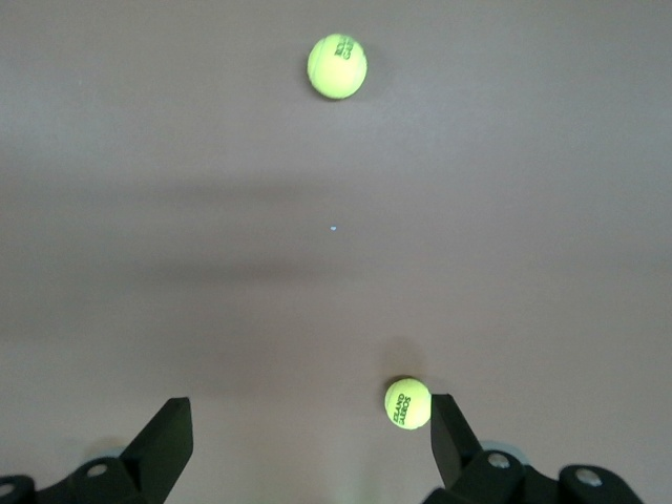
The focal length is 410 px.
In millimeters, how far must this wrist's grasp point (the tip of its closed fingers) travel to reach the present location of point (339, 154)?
414

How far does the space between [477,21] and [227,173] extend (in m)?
0.37

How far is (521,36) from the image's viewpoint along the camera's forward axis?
0.50 m

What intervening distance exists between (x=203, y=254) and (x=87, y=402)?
1.002 feet

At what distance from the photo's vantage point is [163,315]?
58.3 centimetres

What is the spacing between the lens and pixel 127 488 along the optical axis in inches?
3.78

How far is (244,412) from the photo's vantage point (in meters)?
0.63

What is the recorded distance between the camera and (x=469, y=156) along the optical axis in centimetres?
53.5

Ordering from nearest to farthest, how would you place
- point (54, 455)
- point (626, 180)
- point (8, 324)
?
1. point (626, 180)
2. point (8, 324)
3. point (54, 455)

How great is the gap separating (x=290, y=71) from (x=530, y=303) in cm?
46.1

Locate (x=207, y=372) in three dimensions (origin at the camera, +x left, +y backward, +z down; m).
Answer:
(0.196, -0.607, 0.178)

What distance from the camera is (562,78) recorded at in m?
0.51

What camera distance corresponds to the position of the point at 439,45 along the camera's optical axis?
0.50 metres

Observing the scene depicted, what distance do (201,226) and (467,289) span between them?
383mm

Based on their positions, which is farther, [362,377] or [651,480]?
[651,480]

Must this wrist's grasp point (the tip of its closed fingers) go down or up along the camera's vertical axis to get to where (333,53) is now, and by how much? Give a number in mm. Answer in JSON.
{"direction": "up", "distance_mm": 281}

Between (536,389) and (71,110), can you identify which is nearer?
(71,110)

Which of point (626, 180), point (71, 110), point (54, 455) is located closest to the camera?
point (71, 110)

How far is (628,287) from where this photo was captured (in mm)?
585

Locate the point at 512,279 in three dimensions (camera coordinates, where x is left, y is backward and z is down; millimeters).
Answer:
(-249, -579, 37)

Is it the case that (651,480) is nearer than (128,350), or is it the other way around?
(128,350)

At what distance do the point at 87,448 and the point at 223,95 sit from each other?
0.58m

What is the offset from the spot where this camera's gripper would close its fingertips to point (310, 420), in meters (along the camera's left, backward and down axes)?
(0.033, -0.468, 0.201)

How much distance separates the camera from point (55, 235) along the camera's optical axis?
55.1 centimetres

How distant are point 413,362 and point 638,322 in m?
0.34

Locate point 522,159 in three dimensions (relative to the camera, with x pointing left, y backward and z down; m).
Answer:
(-0.244, -0.536, -0.126)

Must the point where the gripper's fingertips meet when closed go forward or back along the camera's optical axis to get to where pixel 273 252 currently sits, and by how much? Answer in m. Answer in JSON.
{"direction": "forward", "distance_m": 0.399}
